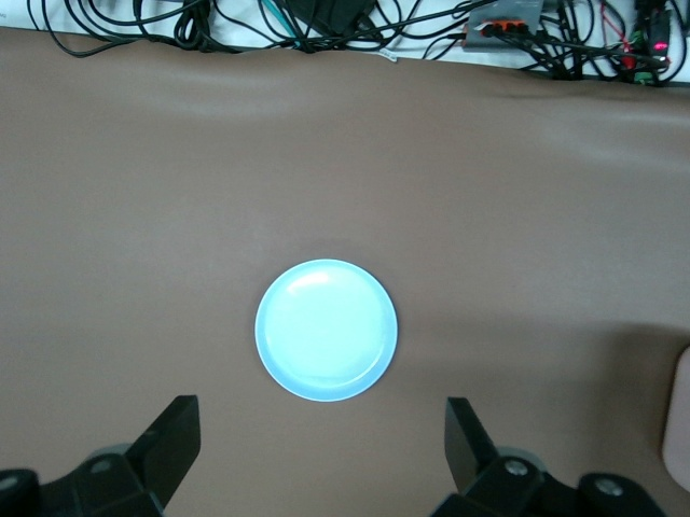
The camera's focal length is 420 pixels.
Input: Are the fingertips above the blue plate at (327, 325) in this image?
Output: No.
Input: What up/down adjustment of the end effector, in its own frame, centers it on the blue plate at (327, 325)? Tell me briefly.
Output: It's 5.6 cm down.
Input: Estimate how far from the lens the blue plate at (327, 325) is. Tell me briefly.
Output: Somewhere near 55.9 cm.
